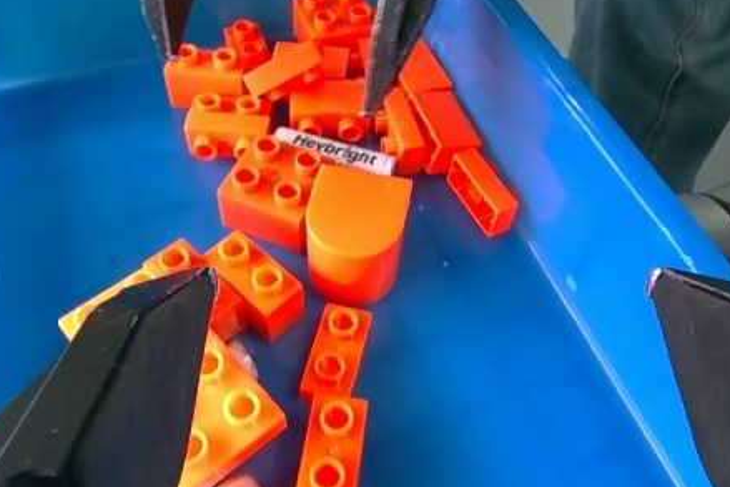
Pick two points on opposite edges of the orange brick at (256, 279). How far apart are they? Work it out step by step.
True size ≈ 3.4 cm
Edges: (224, 240), (292, 324)
Size in pixels = √((292 - 224)² + (324 - 240)²) = 108 px
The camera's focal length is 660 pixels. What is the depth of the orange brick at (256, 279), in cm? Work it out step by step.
Depth = focal length × true size / size in pixels = 660 × 3.4 / 108 = 20.8 cm
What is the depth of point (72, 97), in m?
0.265
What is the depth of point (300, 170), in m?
0.222
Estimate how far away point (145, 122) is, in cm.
26.2
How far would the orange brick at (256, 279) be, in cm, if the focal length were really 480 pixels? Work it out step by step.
Depth = focal length × true size / size in pixels = 480 × 3.4 / 108 = 15.1 cm
